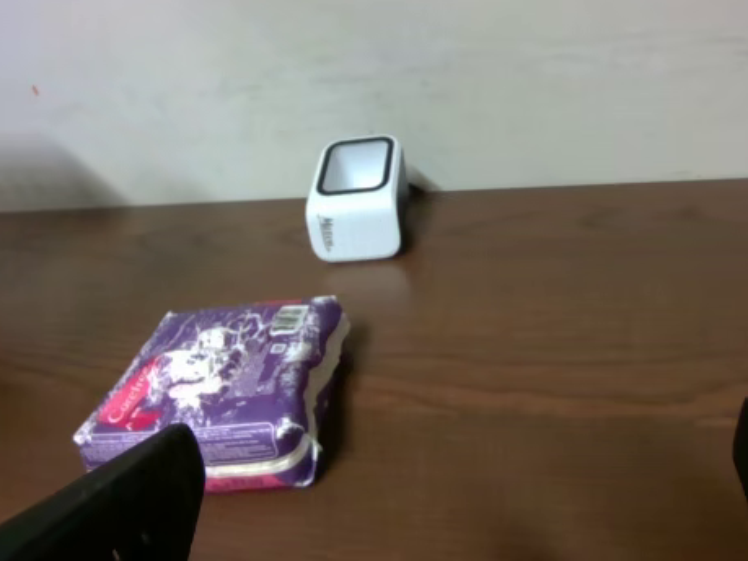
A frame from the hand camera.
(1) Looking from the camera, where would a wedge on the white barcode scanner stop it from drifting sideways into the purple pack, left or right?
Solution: left
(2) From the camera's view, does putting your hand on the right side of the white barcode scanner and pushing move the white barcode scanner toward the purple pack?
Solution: yes
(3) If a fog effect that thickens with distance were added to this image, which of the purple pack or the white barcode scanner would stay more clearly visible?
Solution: the purple pack
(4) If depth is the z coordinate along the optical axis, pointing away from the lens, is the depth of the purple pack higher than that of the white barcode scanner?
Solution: no
